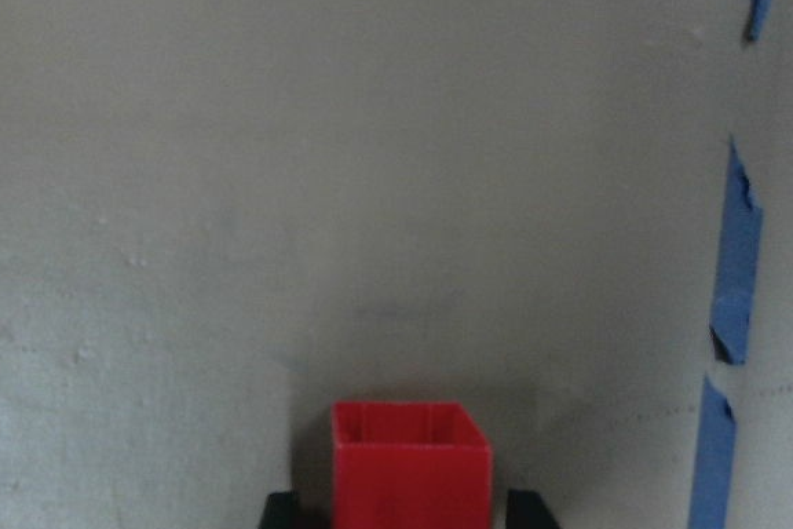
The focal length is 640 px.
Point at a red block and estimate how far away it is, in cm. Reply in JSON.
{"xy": [412, 462], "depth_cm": 12.6}
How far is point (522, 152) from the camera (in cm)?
15.2
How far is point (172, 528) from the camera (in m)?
0.16
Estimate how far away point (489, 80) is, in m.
0.15
